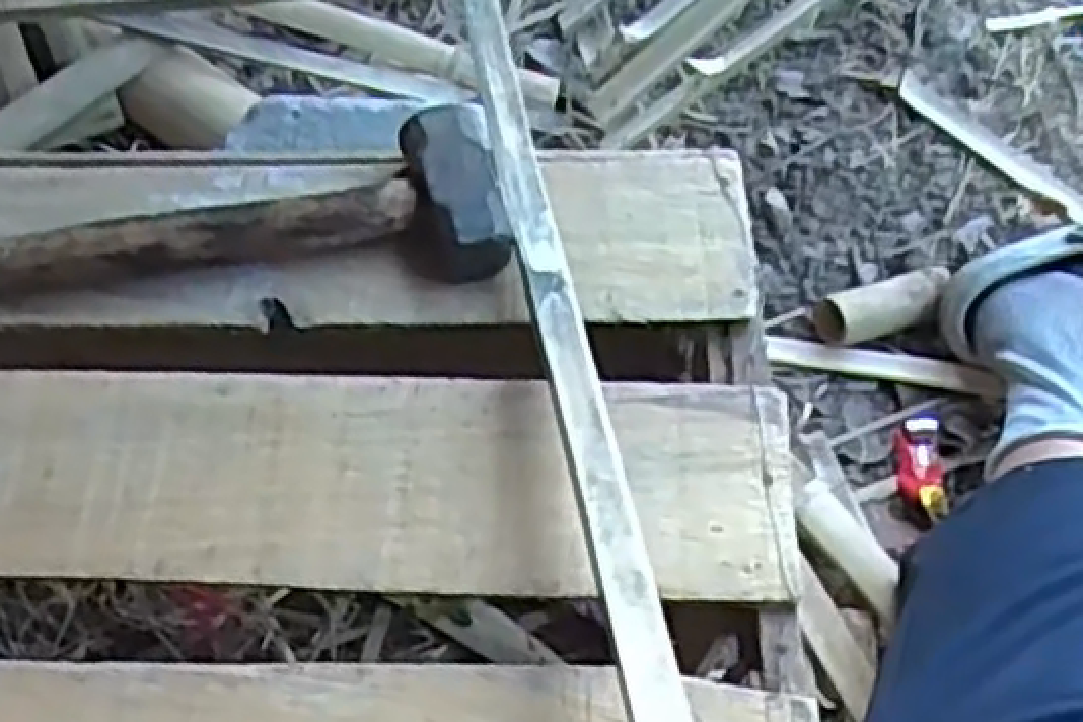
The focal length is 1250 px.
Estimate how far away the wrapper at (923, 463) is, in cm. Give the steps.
Opposite edges: (920, 416), (930, 522)
Real span ~ 7.5 cm
Apparent span = sqrt((930 - 920)**2 + (522 - 416)**2) = 106 px
Distance = focal length * real span / apparent span = 1250 * 7.5 / 106 = 88.4 cm
